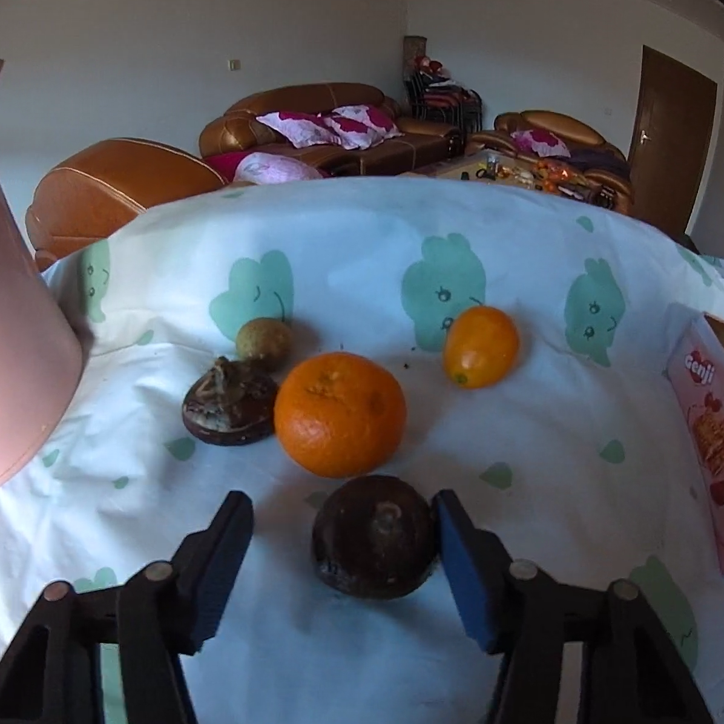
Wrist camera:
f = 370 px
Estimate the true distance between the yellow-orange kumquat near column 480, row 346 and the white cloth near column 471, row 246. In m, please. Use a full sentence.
The 3D distance between the yellow-orange kumquat and the white cloth comes to 0.057 meters.
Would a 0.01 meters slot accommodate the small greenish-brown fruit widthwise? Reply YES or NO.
NO.
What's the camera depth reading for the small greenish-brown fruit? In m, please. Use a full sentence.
Along the camera's viewing axis, the small greenish-brown fruit is 0.161 meters out.
